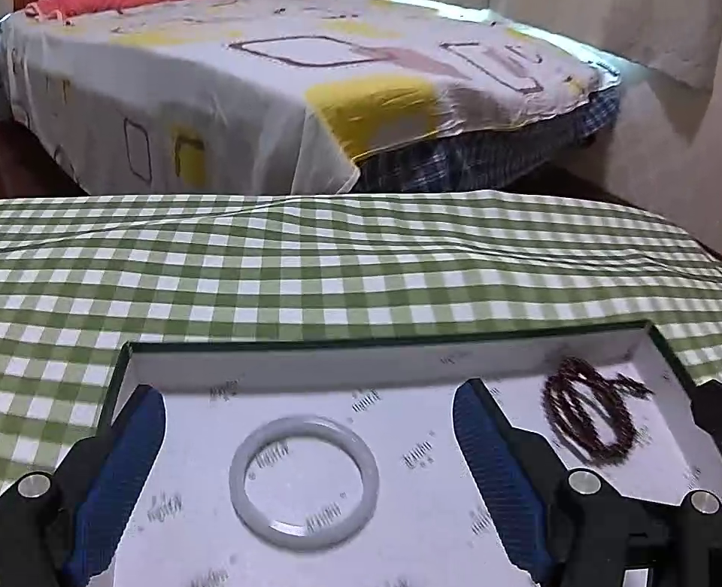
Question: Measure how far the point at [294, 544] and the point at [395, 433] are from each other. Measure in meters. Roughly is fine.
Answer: 0.08 m

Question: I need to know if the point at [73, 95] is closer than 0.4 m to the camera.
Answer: nope

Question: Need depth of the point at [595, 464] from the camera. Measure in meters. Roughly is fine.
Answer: 0.23 m

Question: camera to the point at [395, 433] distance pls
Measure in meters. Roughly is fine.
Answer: 0.24 m

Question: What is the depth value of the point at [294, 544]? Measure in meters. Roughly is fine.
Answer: 0.18 m

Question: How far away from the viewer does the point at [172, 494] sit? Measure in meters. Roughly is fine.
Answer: 0.19 m

